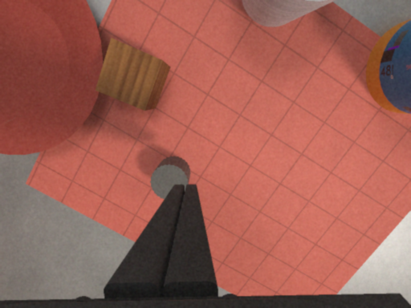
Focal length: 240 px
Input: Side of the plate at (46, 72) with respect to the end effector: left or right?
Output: left
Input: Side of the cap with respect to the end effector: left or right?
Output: left
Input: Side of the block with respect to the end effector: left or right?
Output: left
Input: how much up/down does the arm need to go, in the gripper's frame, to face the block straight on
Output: 66mm up
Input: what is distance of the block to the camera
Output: 153mm
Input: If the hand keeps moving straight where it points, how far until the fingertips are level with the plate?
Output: 60mm
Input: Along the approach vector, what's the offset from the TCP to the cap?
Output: 31mm
